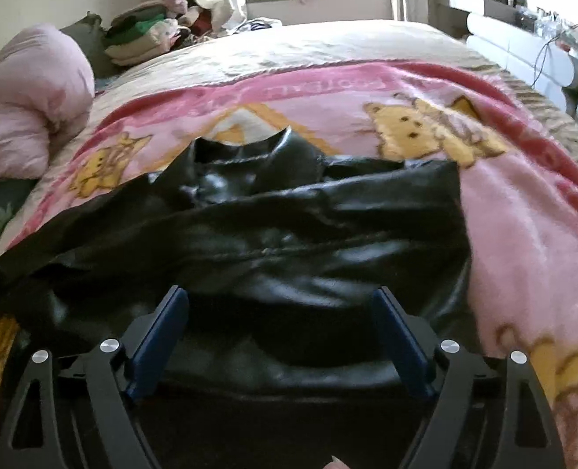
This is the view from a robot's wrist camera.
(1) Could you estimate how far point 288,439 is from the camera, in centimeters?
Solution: 11.9 centimeters
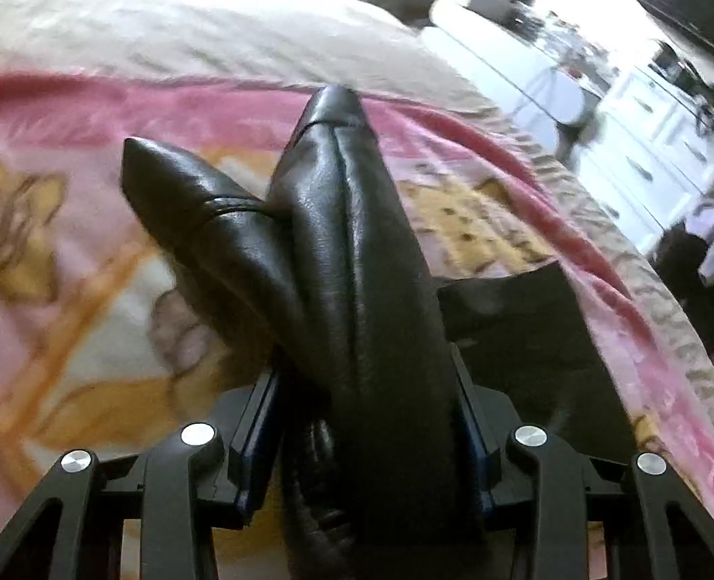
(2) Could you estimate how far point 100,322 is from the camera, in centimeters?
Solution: 26.4 centimeters
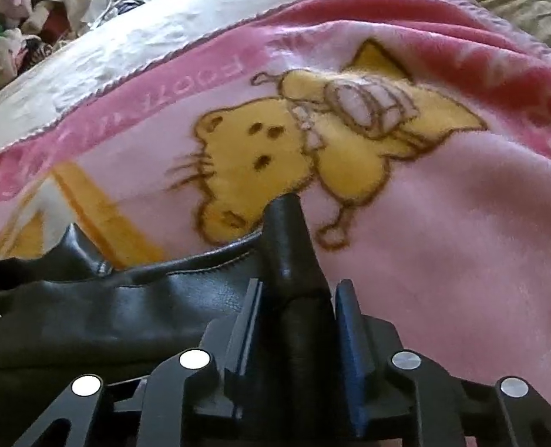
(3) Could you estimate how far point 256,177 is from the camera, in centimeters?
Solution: 23.7 centimeters
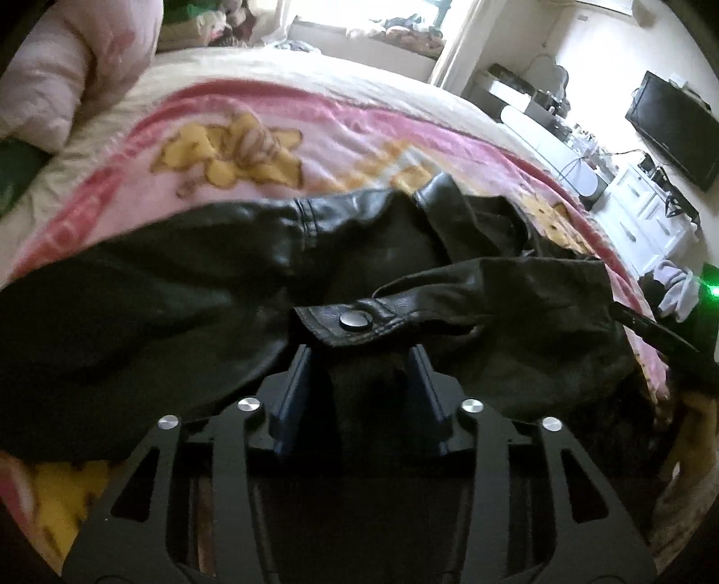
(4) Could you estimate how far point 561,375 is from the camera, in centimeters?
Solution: 17.7 centimeters
